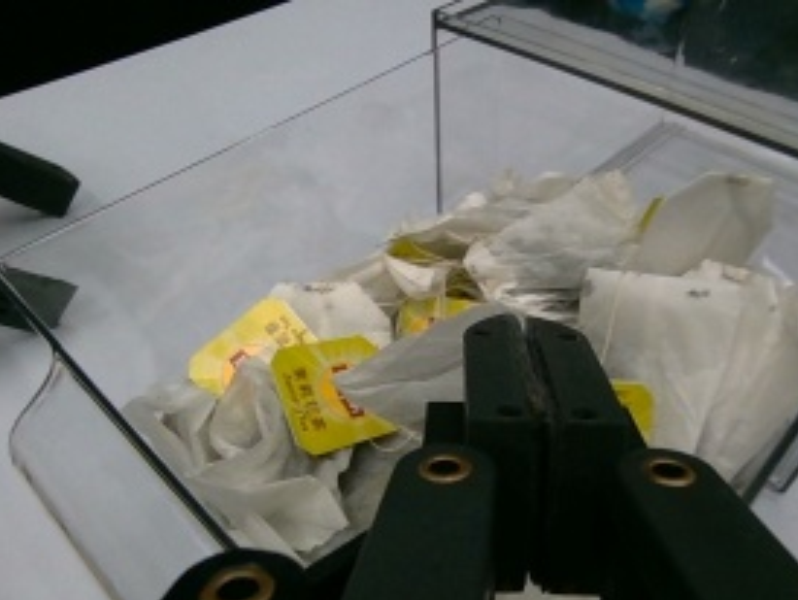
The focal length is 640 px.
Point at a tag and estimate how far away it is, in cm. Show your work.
Position in the image: (330, 423)
Endpoints: (319, 345), (345, 446)
Span in the image = √((345 − 319)² + (446 − 345)²) = 104 px
True span ≈ 2.7 cm
Depth = focal length × true span / span in the image = 640 × 2.7 / 104 = 16.6 cm
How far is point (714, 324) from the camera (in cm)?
15.4
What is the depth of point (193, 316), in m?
0.183
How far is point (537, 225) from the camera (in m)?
0.194
